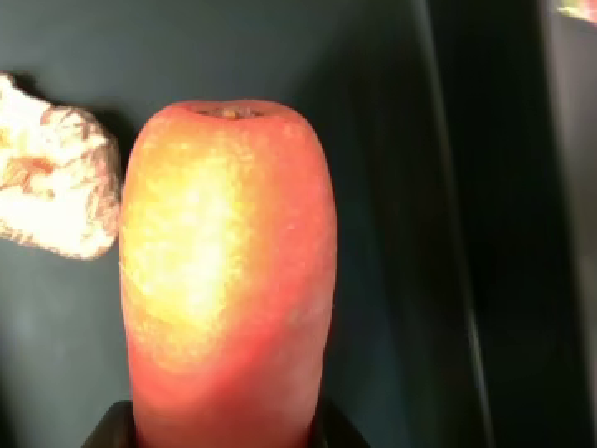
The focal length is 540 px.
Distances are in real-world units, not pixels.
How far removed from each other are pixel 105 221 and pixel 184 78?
1.97 inches

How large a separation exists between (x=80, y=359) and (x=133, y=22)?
10.4 centimetres

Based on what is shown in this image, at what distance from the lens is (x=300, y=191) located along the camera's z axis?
0.078 meters

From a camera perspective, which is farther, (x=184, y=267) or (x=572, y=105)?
(x=572, y=105)

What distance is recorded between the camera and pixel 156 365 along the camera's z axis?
0.077 meters

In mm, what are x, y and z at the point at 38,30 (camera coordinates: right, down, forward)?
(-75, -56, 149)

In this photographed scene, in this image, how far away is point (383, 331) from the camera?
0.623ft

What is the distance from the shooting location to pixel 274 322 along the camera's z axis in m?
0.077

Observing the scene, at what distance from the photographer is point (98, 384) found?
0.162 metres

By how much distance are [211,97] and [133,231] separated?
9.7 centimetres

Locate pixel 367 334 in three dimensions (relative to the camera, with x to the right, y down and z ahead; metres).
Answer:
(0.023, 0.038, 0.188)

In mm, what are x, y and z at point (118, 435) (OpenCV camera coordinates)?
(-26, 31, 75)

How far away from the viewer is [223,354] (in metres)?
0.075

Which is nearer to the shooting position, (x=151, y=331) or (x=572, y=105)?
(x=151, y=331)

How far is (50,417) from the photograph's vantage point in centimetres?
15.9

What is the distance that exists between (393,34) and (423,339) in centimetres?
10.4

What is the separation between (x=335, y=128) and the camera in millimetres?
178

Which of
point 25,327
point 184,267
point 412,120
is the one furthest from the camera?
point 412,120

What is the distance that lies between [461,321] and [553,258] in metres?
0.042

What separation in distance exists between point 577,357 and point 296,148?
13.4 cm

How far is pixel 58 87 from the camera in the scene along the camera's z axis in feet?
0.496

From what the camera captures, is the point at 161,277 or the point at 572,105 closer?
the point at 161,277

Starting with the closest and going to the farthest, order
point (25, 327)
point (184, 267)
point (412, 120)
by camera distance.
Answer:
point (184, 267)
point (25, 327)
point (412, 120)
